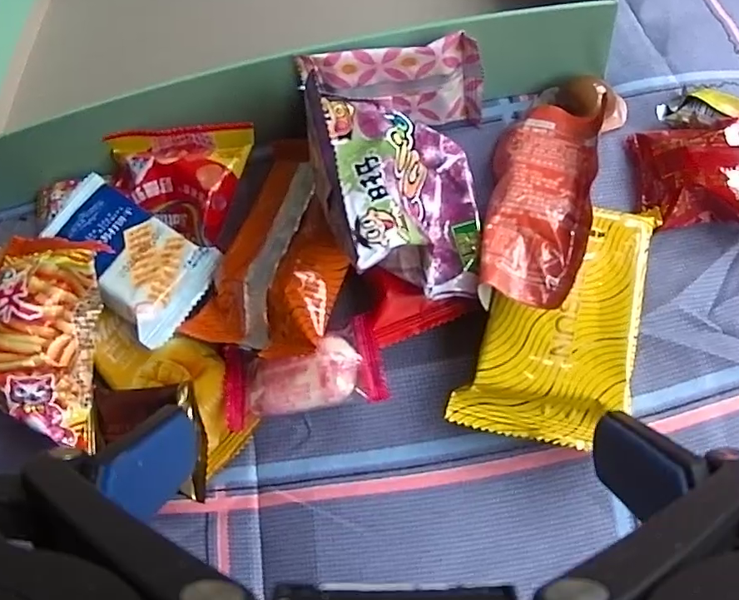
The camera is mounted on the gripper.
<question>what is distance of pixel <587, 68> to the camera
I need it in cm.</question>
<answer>Estimated at 29.1 centimetres.</answer>
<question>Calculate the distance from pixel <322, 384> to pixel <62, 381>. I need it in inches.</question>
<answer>It comes to 4.3 inches.</answer>
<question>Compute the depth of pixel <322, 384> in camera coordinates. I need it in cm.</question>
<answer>I'd say 23.0 centimetres.</answer>
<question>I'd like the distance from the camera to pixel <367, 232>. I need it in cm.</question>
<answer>Estimated at 20.4 centimetres.</answer>
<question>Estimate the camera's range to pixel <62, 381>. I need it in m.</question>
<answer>Looks like 0.233 metres.</answer>
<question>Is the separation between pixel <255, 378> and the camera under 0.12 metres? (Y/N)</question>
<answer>N</answer>
